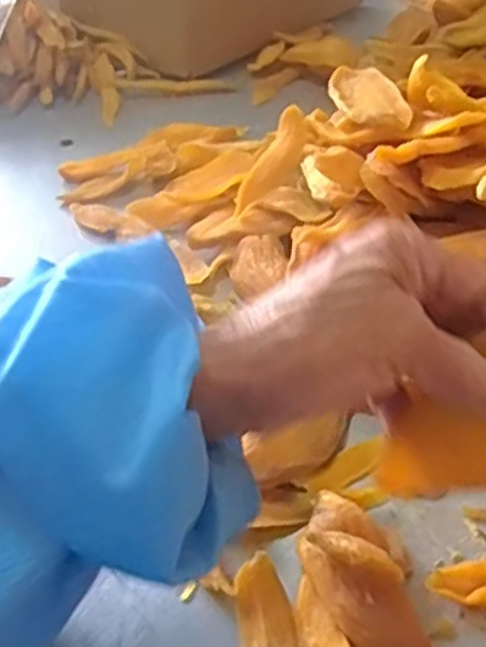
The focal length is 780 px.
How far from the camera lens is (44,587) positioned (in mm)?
264

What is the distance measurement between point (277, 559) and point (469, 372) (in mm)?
138

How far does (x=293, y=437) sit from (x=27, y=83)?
586 millimetres

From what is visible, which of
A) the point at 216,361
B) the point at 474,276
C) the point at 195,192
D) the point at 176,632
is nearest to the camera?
the point at 216,361

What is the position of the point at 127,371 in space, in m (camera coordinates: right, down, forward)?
(-0.035, 0.014, 0.234)

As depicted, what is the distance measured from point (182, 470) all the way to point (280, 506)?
0.152m

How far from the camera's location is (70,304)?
23.4 centimetres

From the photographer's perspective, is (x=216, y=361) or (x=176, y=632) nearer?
(x=216, y=361)

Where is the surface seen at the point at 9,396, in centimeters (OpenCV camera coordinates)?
(-7.0, 2.2, 23.4)

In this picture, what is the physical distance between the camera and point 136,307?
0.785 feet

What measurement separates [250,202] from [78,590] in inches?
13.33

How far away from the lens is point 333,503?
0.360m

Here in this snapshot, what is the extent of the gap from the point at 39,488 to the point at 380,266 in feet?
0.440

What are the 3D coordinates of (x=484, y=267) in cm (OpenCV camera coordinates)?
(8.9, -2.1, 28.9)

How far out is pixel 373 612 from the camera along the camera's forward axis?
32.2cm

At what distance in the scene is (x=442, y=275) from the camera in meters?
0.288

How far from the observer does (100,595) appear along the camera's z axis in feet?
1.136

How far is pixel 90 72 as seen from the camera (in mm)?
839

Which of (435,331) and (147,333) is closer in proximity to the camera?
(147,333)

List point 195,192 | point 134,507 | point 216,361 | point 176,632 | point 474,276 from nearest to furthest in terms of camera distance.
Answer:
point 134,507
point 216,361
point 474,276
point 176,632
point 195,192

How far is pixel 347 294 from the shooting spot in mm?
264

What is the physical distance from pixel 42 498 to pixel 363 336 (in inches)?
4.46

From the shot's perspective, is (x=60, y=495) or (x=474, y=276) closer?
(x=60, y=495)
